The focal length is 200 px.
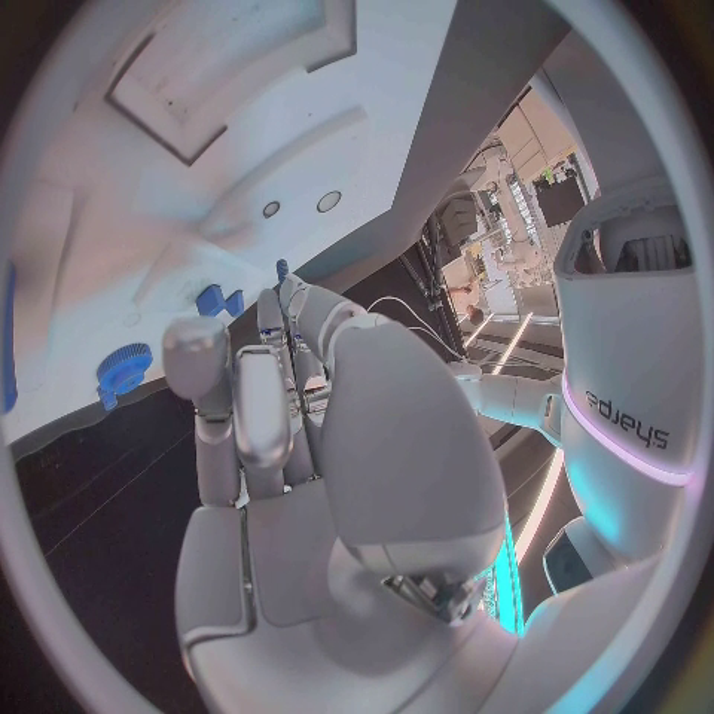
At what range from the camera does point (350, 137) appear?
0.097 meters

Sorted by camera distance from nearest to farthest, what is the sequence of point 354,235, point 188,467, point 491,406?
1. point 354,235
2. point 491,406
3. point 188,467

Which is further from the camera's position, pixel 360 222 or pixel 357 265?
pixel 357 265

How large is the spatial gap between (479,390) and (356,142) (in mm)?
486

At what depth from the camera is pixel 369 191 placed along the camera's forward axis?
17.1 centimetres

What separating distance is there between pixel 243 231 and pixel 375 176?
11.9 centimetres

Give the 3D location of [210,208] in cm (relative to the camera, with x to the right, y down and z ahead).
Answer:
(-7.9, -6.6, 8.5)

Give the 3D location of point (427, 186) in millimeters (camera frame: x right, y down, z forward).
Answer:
(108, -190, 231)

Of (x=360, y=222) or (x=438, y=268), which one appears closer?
(x=360, y=222)

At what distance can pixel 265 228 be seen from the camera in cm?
13.1

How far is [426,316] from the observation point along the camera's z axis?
71.0 centimetres

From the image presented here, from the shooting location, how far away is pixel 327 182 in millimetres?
126

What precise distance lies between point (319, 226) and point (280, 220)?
0.053 m

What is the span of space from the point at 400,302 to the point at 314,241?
0.537m

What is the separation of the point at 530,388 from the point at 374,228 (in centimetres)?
44.3

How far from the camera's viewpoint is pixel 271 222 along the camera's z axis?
0.130 meters

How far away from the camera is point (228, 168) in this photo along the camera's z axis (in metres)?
0.072

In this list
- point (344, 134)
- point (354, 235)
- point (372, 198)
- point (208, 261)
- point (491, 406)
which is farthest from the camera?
point (491, 406)

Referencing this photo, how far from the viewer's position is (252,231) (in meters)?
0.124

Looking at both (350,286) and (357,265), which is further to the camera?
(350,286)

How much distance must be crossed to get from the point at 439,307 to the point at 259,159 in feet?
2.410

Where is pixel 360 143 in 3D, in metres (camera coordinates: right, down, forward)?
(0.007, -0.114, 0.106)

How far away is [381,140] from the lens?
0.368 ft
